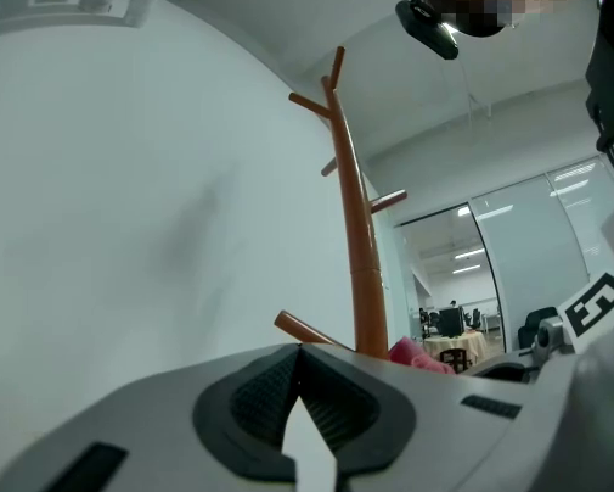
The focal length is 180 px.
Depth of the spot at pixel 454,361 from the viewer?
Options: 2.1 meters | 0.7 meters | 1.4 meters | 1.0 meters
2.1 meters

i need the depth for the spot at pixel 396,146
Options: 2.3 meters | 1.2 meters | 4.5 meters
2.3 meters

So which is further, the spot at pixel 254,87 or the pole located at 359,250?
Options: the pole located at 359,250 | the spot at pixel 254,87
the spot at pixel 254,87

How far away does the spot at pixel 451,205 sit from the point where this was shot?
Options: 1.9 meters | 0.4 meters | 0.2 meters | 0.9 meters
1.9 meters

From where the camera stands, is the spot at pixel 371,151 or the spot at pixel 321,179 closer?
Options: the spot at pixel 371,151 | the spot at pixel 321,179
the spot at pixel 321,179

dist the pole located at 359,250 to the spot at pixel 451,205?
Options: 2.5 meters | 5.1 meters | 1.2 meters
2.5 meters

